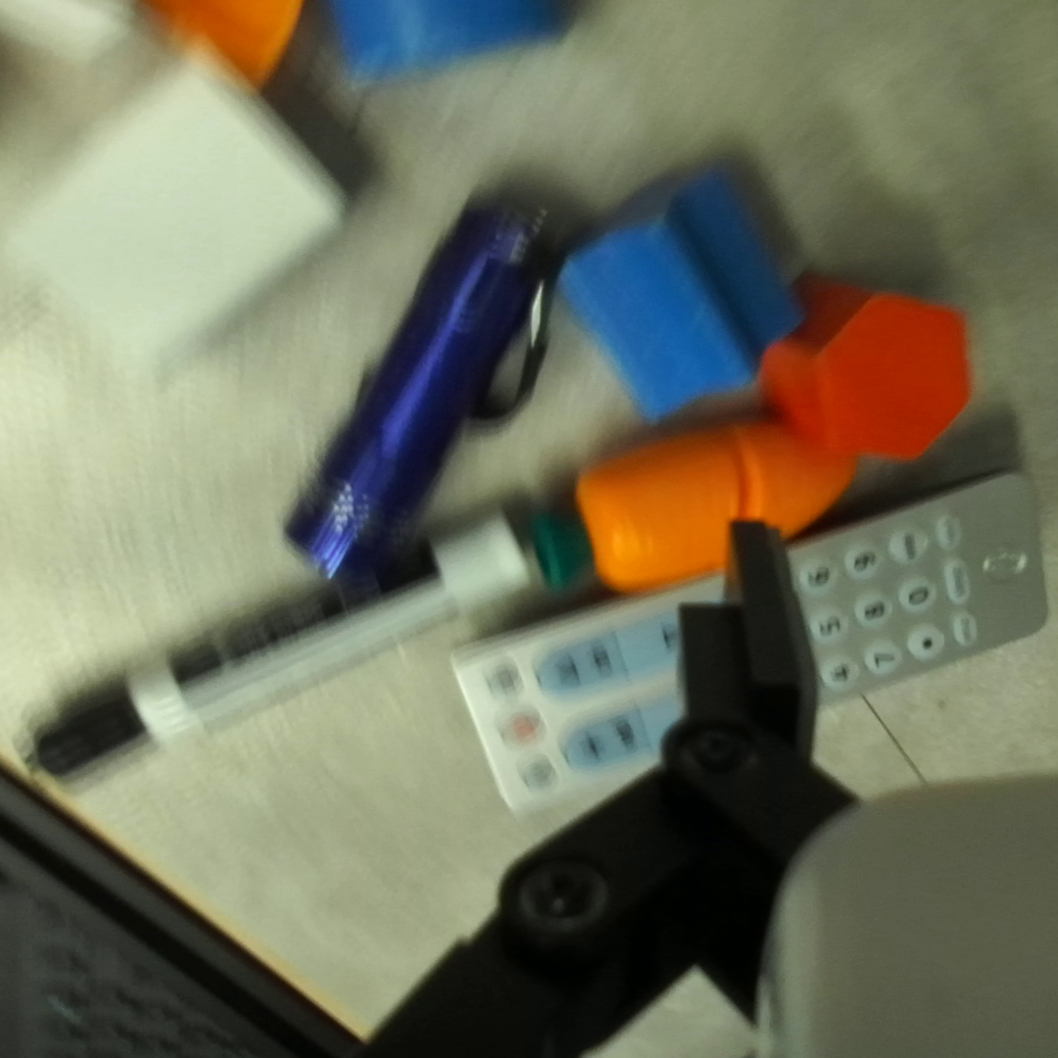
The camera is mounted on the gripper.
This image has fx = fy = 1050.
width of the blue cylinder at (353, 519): 2.2 cm
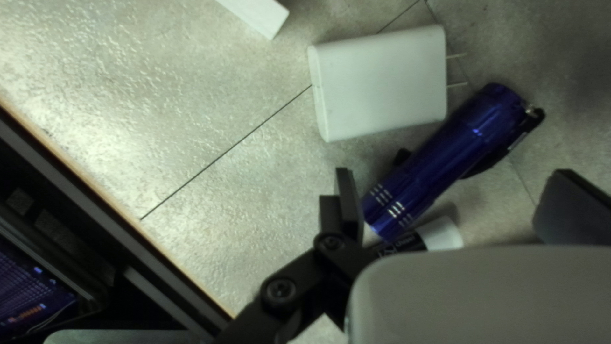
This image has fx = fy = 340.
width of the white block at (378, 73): 3.8 cm
